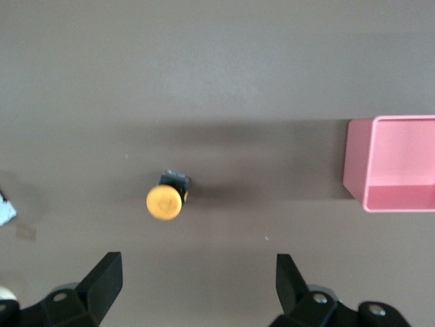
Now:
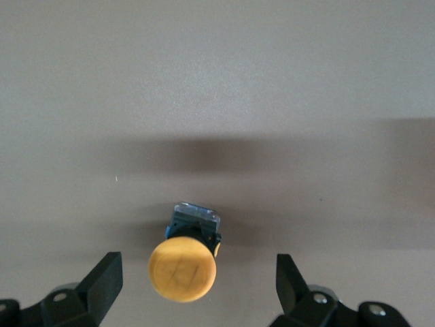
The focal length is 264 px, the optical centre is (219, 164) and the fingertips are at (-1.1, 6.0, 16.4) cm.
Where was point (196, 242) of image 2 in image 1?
[170, 188]
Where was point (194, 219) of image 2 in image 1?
[173, 179]
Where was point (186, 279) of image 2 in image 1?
[166, 207]
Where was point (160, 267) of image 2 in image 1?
[152, 200]
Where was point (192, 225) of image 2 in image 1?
[170, 183]
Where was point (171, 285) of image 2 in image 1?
[158, 210]
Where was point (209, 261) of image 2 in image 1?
[177, 198]
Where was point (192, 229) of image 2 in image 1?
[170, 184]
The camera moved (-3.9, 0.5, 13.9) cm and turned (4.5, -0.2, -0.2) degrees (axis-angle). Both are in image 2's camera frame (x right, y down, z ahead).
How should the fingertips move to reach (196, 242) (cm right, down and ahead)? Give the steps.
Same point in image 1: (170, 188)
Lens distortion: small
Corrected for the turn = (170, 188) rotated by (-4.5, 0.2, 0.2) degrees = (170, 209)
Shift in y = 209 − 242 = -33 px
Pixels from centre = 209 − 164 = 45 px
Depth = (focal length × move down − pixels from centre × move ahead) ÷ shift = (264 × 0.5 − 45 × 13.9) ÷ (-33) = (132 − 625.5) ÷ (-33) = -493.5 ÷ (-33) = 15.0 cm
Right of the camera = (x − centre x) × depth ÷ focal length = (196 − 219) × 15.0 ÷ 264 = -1.3 cm
Down from the camera = (y − centre y) × depth ÷ focal length = (242 − 164) × 15.0 ÷ 264 = 4.4 cm
Offset = (right, down, depth) − fingertips = (-1.3, 4.4, 15.0) − (-1.1, 6.0, 16.4) = (-0.2, -1.6, -1.4) cm
Between the fingers? maybe
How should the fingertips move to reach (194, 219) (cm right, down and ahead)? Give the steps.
Same point in image 1: (173, 179)
Lens distortion: small
Corrected for the turn = (173, 179) rotated by (-4.5, 0.2, 0.2) degrees = (174, 200)
Shift in x = 174 − 194 = -20 px
Pixels from centre = 174 − 219 = -45 px
Depth = (focal length × move right − pixels from centre × move ahead) ÷ shift = (264 × (-3.9) − (-45) × 13.9) ÷ (-20) = (-1029.6 − (-625.5)) ÷ (-20) = -404.1 ÷ (-20) = 20.2 cm
Right of the camera = (x − centre x) × depth ÷ focal length = (194 − 219) × 20.2 ÷ 264 = -1.9 cm
Down from the camera = (y − centre y) × depth ÷ focal length = (219 − 164) × 20.2 ÷ 264 = 4.2 cm
Offset = (right, down, depth) − fingertips = (-1.9, 4.2, 20.2) − (-1.1, 6.0, 16.4) = (-0.8, -1.8, 3.8) cm
Between the fingers? no
